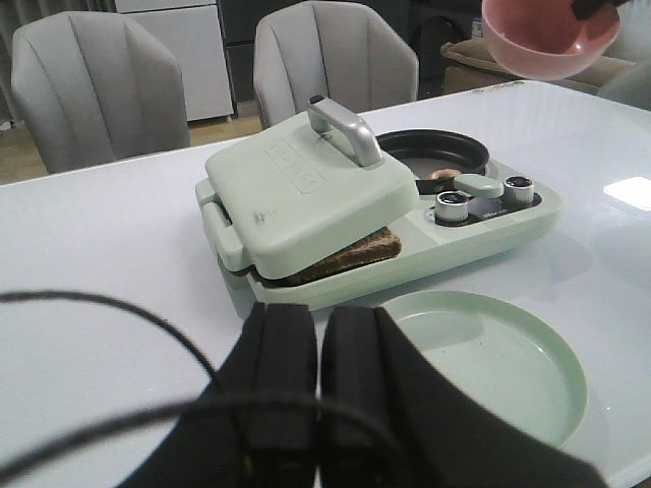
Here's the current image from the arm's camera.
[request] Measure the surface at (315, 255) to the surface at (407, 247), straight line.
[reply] 10.1 cm
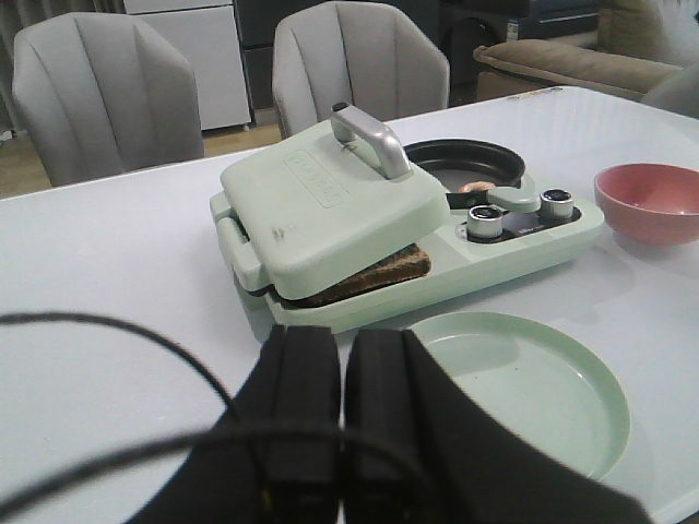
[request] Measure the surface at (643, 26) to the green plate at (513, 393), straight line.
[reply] 173.2 cm
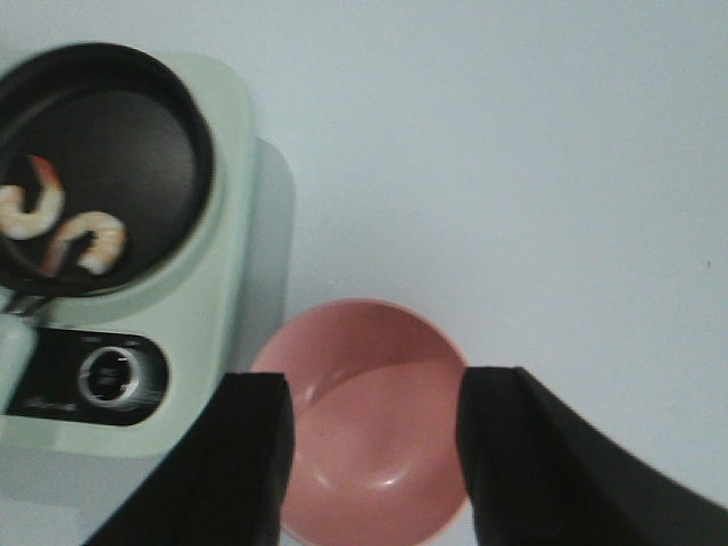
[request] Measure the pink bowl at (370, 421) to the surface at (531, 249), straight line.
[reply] 15.0 cm
